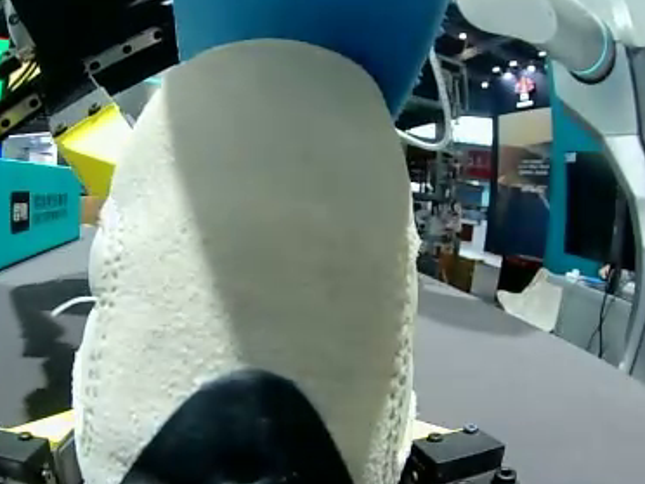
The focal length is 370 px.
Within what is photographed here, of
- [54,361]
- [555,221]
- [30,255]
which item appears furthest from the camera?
[555,221]

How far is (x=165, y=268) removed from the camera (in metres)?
0.055

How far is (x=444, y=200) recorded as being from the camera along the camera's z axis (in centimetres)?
285.9

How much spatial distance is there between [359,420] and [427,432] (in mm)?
40

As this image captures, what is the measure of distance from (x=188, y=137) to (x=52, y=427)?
78 mm

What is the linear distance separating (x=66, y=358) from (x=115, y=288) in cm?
17.0

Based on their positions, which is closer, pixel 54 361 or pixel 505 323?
pixel 54 361

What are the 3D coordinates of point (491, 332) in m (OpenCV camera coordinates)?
(0.166, 0.080, 0.319)

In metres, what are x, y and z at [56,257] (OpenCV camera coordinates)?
(-0.372, 0.014, 0.420)

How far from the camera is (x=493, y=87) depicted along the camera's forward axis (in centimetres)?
463.7

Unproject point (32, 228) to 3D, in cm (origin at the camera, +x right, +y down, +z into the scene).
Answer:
(-40.4, -3.1, 40.0)

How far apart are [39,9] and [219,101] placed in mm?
131

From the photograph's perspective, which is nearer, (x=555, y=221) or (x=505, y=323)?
(x=505, y=323)

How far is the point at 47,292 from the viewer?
0.902 feet

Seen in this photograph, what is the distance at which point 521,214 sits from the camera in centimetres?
394.3

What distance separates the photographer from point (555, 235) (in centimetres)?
195.8

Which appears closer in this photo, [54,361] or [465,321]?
[54,361]

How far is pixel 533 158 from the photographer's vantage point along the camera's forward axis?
381.2cm

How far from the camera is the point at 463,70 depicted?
2.612 meters

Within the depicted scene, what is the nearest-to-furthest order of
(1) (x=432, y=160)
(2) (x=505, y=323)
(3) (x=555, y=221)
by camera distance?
(2) (x=505, y=323), (3) (x=555, y=221), (1) (x=432, y=160)

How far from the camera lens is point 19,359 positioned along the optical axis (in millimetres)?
149

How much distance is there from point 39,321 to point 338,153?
0.859ft

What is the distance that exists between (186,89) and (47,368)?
18.0cm
